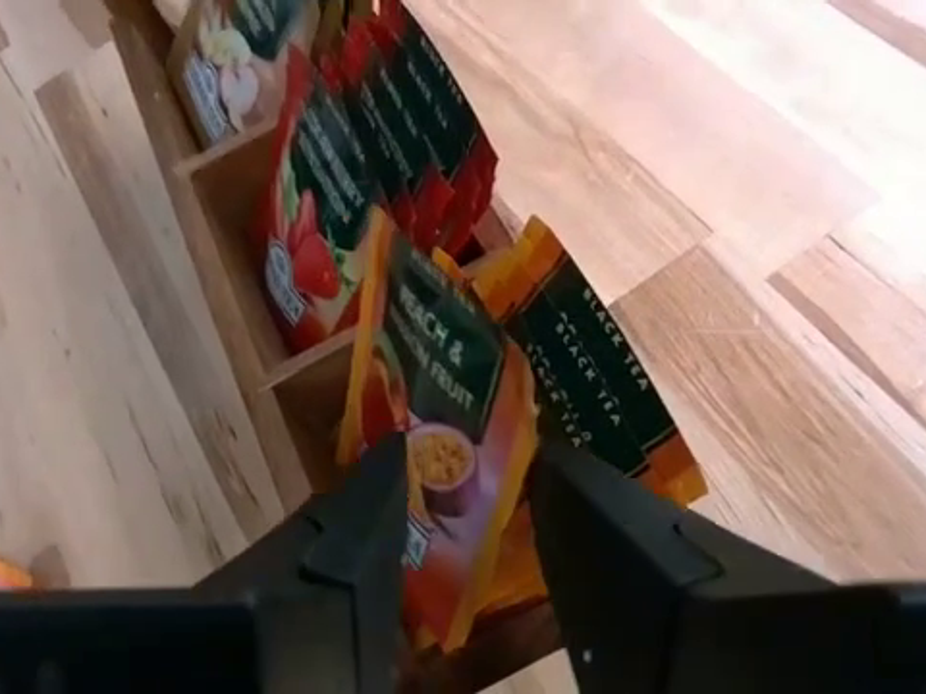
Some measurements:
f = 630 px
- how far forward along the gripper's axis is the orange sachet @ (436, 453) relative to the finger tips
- In the gripper's forward direction, the gap from the tips to the orange sachet @ (436, 453) measures 0.008 m.
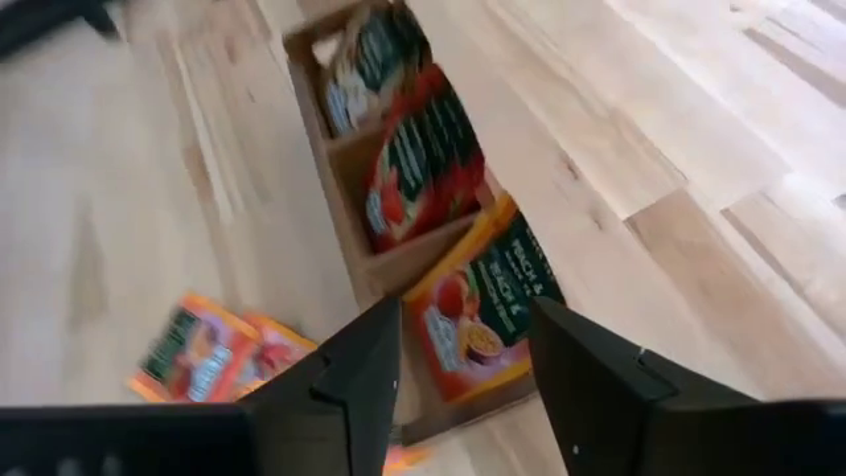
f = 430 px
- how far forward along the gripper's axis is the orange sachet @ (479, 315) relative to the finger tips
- In the gripper's forward direction, the gap from the tips to the orange sachet @ (479, 315) measures 0.070 m.
